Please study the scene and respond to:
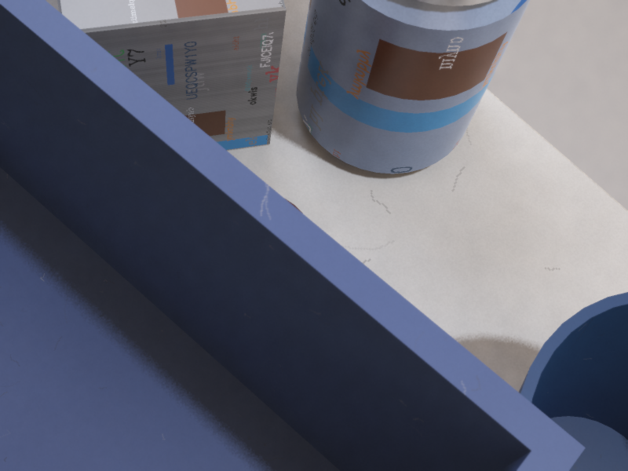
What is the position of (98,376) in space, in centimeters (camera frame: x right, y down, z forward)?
(-6.6, 4.3, 28.3)

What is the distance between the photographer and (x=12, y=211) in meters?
0.30

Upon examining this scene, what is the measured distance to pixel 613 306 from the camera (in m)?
0.23

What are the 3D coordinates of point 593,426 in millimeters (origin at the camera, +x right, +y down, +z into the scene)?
(89, 61, 292)

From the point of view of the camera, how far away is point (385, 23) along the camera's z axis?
0.817ft

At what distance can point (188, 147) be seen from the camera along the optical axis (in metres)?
0.19

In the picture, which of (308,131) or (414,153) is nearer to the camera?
(414,153)

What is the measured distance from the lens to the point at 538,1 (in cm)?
127.2

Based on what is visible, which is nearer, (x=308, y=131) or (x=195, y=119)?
(x=195, y=119)

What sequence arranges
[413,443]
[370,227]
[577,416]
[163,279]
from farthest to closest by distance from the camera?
[370,227]
[577,416]
[163,279]
[413,443]

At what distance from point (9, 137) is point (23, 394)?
3.05 inches

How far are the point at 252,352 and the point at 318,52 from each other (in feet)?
0.32

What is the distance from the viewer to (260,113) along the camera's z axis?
1.002 feet

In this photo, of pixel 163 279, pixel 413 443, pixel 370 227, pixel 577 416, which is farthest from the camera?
pixel 370 227

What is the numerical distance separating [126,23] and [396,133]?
0.09 metres

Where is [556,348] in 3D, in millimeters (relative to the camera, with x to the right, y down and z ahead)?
(59, 28, 224)

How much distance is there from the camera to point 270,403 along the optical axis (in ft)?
0.92

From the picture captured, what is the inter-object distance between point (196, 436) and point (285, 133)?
0.11 metres

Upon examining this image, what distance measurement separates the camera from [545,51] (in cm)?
123.8

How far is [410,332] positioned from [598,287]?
0.535 feet

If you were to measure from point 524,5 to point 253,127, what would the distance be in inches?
4.00

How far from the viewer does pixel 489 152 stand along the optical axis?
335mm
